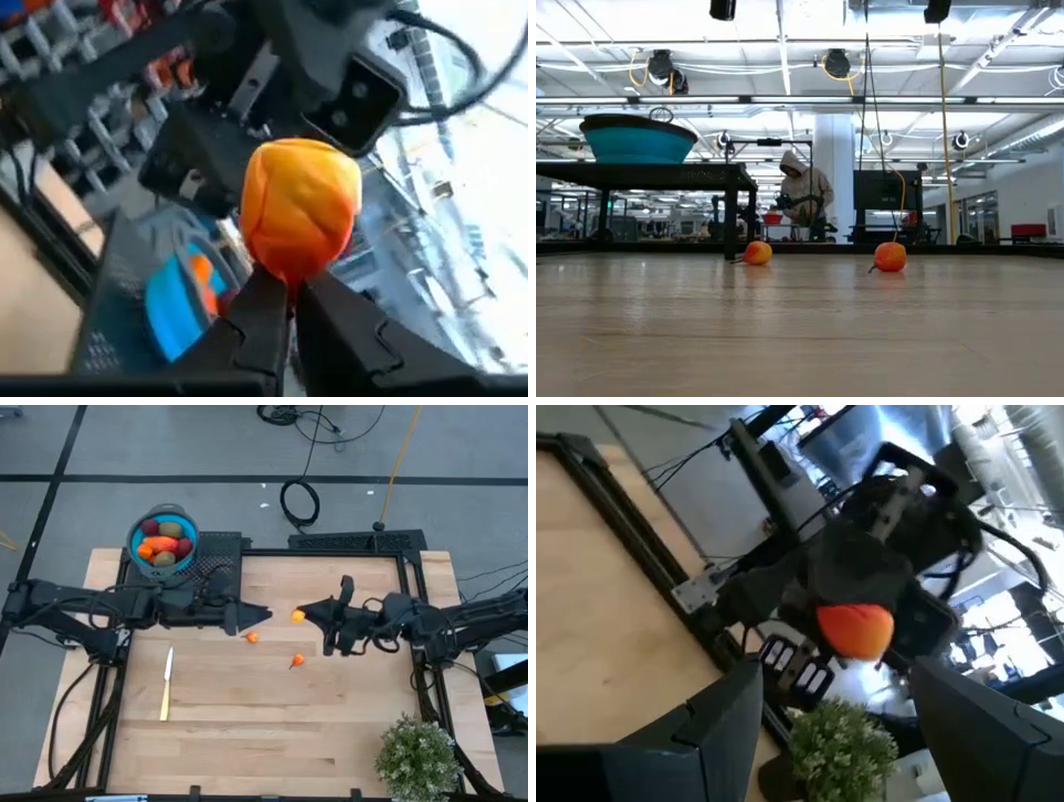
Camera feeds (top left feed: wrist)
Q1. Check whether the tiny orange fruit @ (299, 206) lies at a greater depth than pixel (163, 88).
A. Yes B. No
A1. B

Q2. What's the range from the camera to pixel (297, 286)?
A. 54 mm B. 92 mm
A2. B

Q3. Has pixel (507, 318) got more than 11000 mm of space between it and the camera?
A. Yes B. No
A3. B

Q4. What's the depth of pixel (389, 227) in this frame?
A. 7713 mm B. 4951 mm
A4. B

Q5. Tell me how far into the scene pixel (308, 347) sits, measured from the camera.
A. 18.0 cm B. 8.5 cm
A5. B

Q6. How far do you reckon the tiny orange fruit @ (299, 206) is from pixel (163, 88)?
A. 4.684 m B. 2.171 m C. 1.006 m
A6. B

